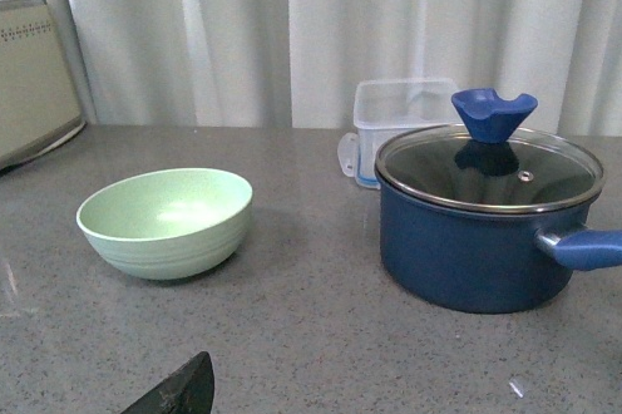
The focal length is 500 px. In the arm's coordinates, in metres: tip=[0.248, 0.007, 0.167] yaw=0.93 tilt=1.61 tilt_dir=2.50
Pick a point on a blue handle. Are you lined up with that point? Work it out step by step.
Blue handle: pixel (490, 117)
Going straight down, the gripper lands: below the image
Gap right in the image ≈ 0.073 m
Gap up in the image ≈ 0.267 m
Image right, in the arm's axes = (cos(yaw), sin(yaw)) = (cos(0.93), sin(0.93)) = (0.598, 0.802)
Image up, in the arm's axes = (-sin(yaw), cos(yaw)) = (-0.802, 0.598)
Move = gap right * image right + gap up * image up = 0.073 * (0.598, 0.802) + 0.267 * (-0.802, 0.598) = (-0.170, 0.218) m
Target = tip + move = (0.248, 0.007) + (-0.170, 0.218) = (0.078, 0.225) m
Length of the move = sqrt((-0.170)^2 + 0.218^2) = 0.276 m
Lined up (within 0.02 m)? 0.276 >= 0.02, so no
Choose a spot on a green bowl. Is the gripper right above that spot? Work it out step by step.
Green bowl: pixel (168, 223)
Going straight down, the gripper lands: below the image
Gap right in the image ≈ -0.196 m
Gap up in the image ≈ 0.337 m
Image right, in the arm's axes = (cos(yaw), sin(yaw)) = (cos(0.93), sin(0.93)) = (0.598, 0.802)
Image up, in the arm's axes = (-sin(yaw), cos(yaw)) = (-0.802, 0.598)
Move = gap right * image right + gap up * image up = -0.196 * (0.598, 0.802) + 0.337 * (-0.802, 0.598) = (-0.387, 0.044) m
Target = tip + move = (0.248, 0.007) + (-0.387, 0.044) = (-0.139, 0.051) m
Length of the move = sqrt((-0.387)^2 + 0.044^2) = 0.389 m
Lined up (within 0.02 m)? 0.389 >= 0.02, so no
